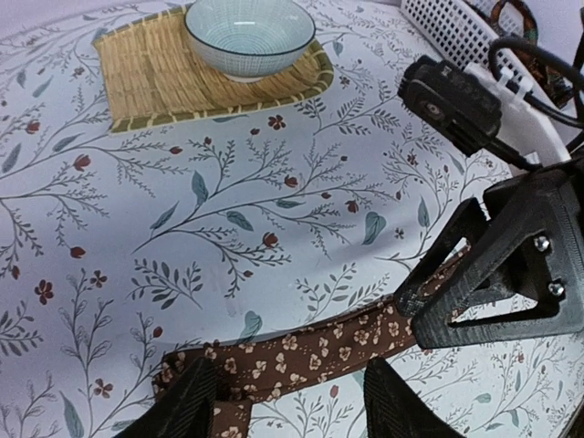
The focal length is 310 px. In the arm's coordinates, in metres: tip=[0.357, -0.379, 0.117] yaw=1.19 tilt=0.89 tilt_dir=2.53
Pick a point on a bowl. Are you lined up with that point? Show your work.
Bowl: at (250, 40)
Where the gripper would land if it went straight down: (246, 356)
Error right in the picture ≈ -0.017 m
Error up in the picture ≈ 0.268 m
Picture right, in the arm's axes = (cos(yaw), sin(yaw)) = (cos(1.19), sin(1.19)) = (0.372, 0.928)
Picture up, in the arm's axes = (-sin(yaw), cos(yaw)) = (-0.928, 0.372)
Move = error right × picture right + error up × picture up = -0.017 × (0.372, 0.928) + 0.268 × (-0.928, 0.372) = (-0.255, 0.084) m
Goal = tip + move = (0.357, -0.379) + (-0.255, 0.084) = (0.102, -0.295) m
Length of the move = √((-0.255)² + 0.084²) = 0.268 m
Lined up (within 0.02 m)? 0.268 ≥ 0.02, so no
